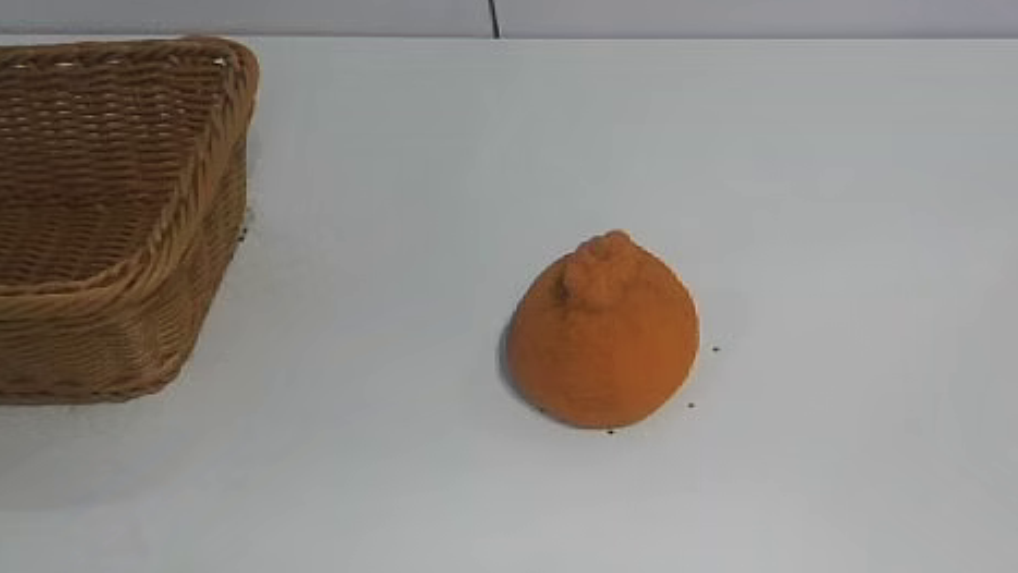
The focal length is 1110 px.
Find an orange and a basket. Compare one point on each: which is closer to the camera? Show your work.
Orange: at (604, 336), depth ≈ 45.4 cm
Basket: at (68, 208), depth ≈ 58.2 cm
Comparison: 45.4 < 58.2
Answer: orange
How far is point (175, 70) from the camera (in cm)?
54.7
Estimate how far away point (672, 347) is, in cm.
47.0
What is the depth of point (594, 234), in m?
0.57
